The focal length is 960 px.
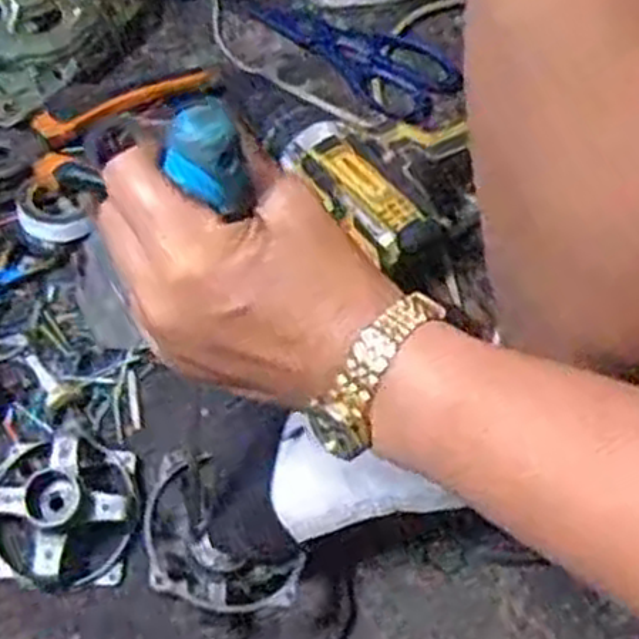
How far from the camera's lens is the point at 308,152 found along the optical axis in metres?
0.615

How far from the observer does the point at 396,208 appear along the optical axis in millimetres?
599

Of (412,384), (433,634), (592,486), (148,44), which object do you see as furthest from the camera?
(148,44)

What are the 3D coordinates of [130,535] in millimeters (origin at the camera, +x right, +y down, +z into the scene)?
(-104, 116, 538)

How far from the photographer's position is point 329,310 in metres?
0.340

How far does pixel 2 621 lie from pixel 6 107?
13.15 inches

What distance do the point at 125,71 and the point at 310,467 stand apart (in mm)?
350

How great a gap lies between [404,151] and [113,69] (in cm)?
23.0

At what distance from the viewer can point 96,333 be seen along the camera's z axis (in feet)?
1.973

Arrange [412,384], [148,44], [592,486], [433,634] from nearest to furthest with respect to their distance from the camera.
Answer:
[592,486]
[412,384]
[433,634]
[148,44]

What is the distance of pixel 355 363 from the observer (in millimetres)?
335

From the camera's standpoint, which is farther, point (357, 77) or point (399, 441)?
point (357, 77)

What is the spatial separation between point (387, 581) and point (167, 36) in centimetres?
42.9

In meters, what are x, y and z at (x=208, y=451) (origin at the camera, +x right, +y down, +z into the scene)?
(-0.060, 0.069, 0.520)

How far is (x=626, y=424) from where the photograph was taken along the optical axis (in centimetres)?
29.7

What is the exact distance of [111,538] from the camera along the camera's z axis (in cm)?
53.6

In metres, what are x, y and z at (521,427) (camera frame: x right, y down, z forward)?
(0.062, 0.032, 0.308)

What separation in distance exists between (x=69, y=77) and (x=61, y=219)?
0.399 ft

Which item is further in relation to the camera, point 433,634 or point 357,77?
point 357,77

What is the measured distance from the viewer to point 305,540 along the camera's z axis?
0.492 m

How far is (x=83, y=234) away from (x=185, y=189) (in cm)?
30.9

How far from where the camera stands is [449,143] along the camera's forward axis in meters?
0.637
